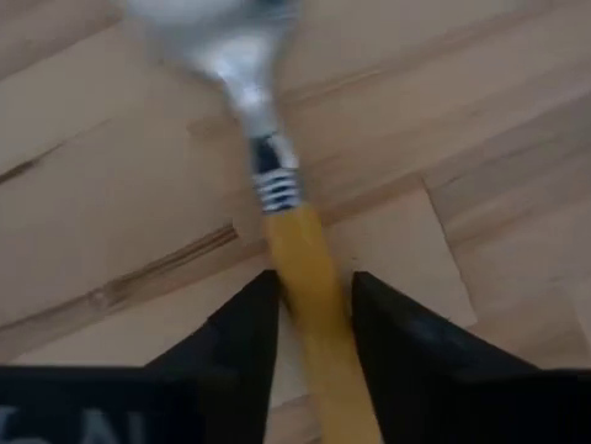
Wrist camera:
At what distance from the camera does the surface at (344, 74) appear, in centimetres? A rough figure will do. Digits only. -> 11
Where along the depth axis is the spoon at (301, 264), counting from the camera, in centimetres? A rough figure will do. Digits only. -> 10
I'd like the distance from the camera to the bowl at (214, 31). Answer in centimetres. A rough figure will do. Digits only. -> 10
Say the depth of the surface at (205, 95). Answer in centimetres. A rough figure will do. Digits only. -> 10
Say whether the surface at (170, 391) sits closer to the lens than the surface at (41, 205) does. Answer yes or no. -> Yes
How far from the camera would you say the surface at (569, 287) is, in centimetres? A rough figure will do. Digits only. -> 12
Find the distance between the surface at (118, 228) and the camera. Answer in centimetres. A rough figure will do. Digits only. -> 11
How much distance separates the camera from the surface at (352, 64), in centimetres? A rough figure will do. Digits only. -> 11
